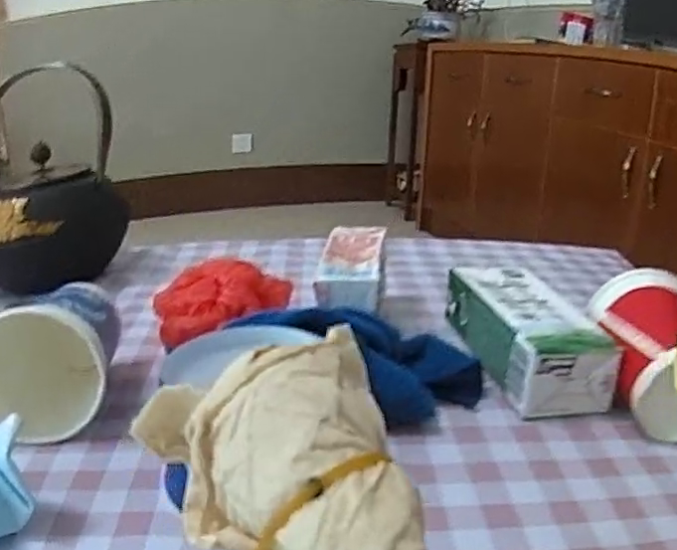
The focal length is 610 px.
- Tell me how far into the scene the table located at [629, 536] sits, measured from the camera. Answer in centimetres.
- About 20.1 cm.
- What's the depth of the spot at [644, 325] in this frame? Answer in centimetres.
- About 27.9 cm.
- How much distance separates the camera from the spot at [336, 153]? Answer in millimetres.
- About 2767 mm.
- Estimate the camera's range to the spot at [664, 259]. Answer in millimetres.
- About 1216 mm.
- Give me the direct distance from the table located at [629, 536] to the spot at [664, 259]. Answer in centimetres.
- About 118.9 cm.
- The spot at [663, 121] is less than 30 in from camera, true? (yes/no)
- No.
